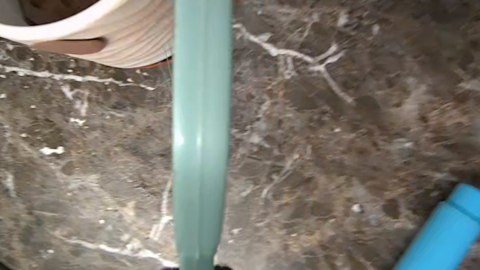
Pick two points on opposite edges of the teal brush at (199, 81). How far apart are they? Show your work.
Actual size ≈ 1.1 cm
Endpoints: (173, 82), (231, 81)
Apparent size = √((231 - 173)² + (82 - 81)²) = 58 px
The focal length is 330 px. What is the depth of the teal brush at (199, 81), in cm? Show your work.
Depth = focal length × actual size / apparent size = 330 × 1.1 / 58 = 6.3 cm
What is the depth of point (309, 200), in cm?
32.0
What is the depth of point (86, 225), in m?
0.37
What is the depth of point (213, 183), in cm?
6.5
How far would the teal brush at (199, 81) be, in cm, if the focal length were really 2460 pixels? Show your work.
Depth = focal length × actual size / apparent size = 2460 × 1.1 / 58 = 46.7 cm
